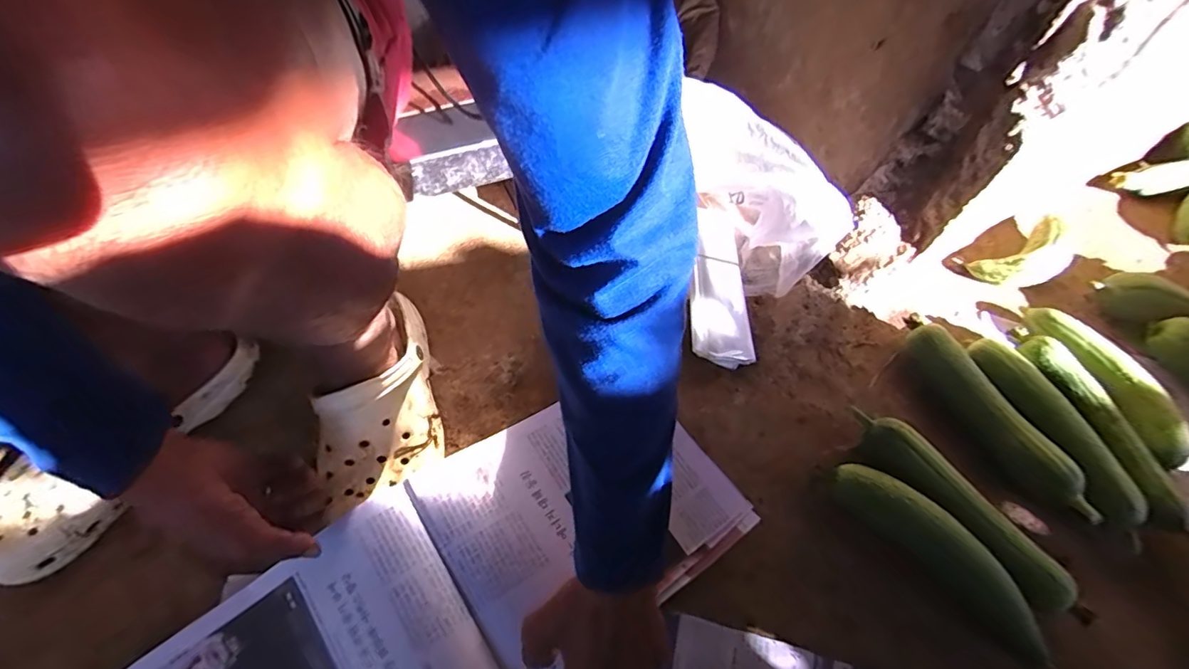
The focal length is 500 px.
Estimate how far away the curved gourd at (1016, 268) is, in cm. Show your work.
Endpoints: (974, 279), (1066, 223)
Actual span ≈ 14.8 cm
Apparent span = √((1066 − 974)² + (279 − 223)²) = 108 px
Distance from the camera = focal length × actual span ÷ apparent span = 500 × 14.8 ÷ 108 = 68.5 cm
